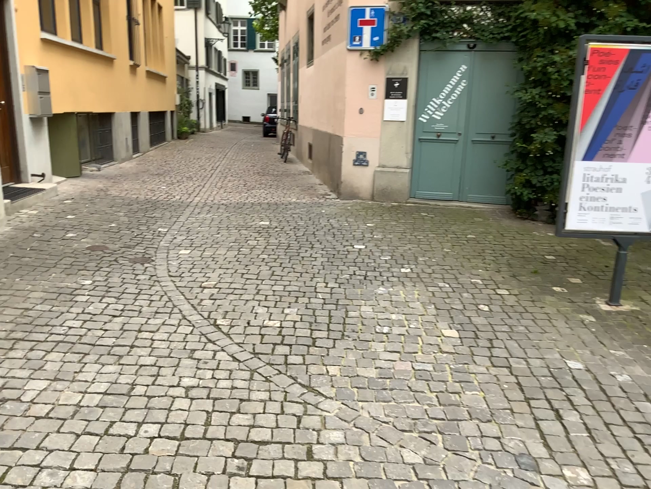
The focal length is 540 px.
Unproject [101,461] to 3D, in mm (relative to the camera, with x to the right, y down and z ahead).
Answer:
(-867, 857, 2148)

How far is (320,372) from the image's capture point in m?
3.01

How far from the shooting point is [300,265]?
4.84 m

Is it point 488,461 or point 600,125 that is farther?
point 600,125

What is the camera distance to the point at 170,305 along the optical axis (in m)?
3.82

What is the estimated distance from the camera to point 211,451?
2.27 m

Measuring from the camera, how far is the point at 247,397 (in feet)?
8.87

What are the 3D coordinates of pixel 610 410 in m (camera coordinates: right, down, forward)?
(1.49, 0.85, 2.77)

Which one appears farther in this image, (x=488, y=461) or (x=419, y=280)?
(x=419, y=280)

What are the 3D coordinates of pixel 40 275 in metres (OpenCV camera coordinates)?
(-2.15, 0.23, 4.16)

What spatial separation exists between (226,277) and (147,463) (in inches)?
94.0

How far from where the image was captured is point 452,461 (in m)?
2.32

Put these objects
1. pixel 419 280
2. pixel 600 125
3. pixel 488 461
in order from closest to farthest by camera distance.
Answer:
pixel 488 461
pixel 600 125
pixel 419 280

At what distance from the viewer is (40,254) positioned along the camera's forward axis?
4652mm

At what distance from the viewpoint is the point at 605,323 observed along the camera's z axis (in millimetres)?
3834

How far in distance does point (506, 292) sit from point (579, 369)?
3.85ft

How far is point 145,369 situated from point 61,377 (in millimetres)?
405

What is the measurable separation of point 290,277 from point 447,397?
1990 millimetres

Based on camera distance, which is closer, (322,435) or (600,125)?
(322,435)

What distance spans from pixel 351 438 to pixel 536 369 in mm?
1343

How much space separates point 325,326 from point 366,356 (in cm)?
48

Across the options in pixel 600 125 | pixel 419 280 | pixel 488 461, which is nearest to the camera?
pixel 488 461

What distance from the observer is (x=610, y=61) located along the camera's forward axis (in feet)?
12.1
